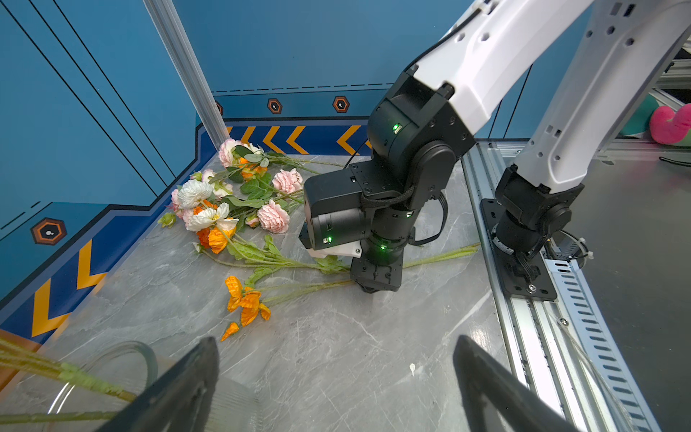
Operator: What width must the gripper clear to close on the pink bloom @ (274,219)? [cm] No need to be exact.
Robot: approx. 7cm
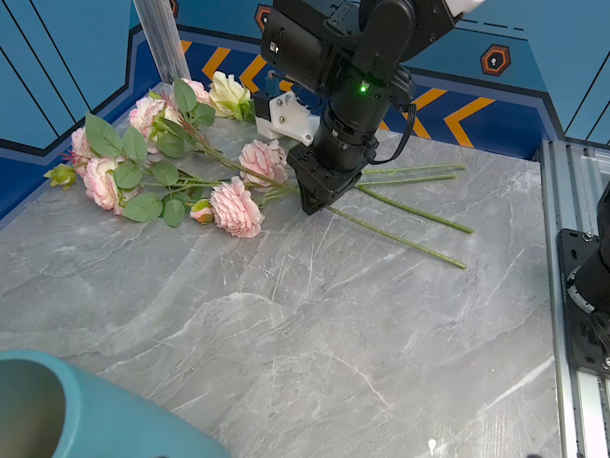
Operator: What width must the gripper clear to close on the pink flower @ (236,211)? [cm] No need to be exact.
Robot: approx. 5cm
